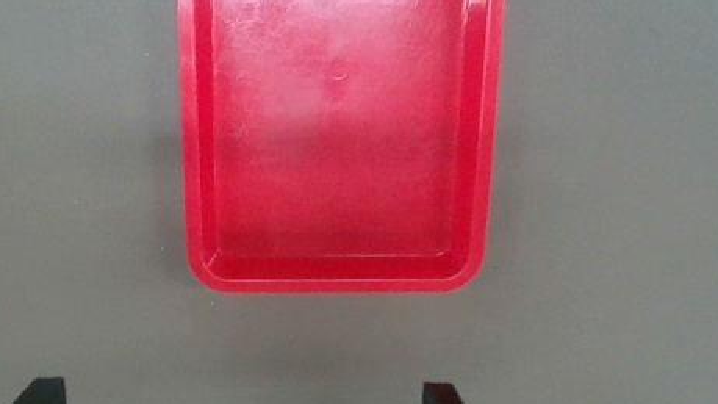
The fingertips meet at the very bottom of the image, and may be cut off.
**The tray located at x=340, y=16: lateral and vertical shift needed to align the TCP? Tell me briefly.**
Approximately 57 mm to the right and 153 mm up.

**How much approach distance remains between the fingertips and the tray located at x=340, y=16? Tell me briefly.**
Approximately 372 mm.

